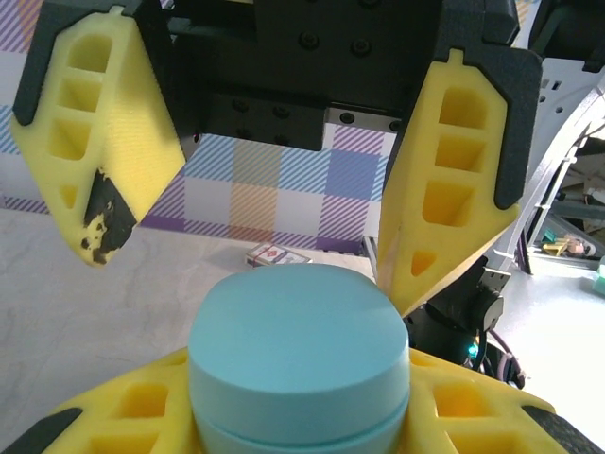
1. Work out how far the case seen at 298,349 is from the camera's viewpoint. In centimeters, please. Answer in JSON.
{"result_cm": 6.6}
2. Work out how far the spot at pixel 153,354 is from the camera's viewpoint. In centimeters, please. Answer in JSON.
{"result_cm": 39.7}
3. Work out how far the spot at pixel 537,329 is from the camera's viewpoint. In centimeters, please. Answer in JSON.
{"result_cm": 53.3}
